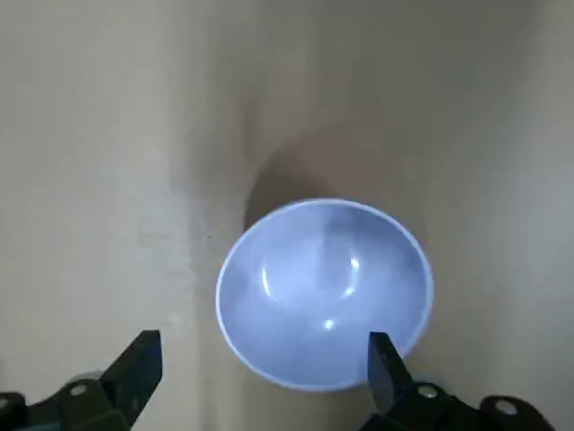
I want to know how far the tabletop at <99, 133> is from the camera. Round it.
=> I'd estimate 25 centimetres.
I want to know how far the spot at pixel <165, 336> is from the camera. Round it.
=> I'd estimate 30 centimetres.
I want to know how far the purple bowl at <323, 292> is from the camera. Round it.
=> I'd estimate 28 centimetres.
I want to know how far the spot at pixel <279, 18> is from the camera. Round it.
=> I'd estimate 23 centimetres.
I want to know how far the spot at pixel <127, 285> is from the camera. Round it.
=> I'd estimate 28 centimetres.
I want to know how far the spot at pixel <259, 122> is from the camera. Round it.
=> I'd estimate 25 centimetres.
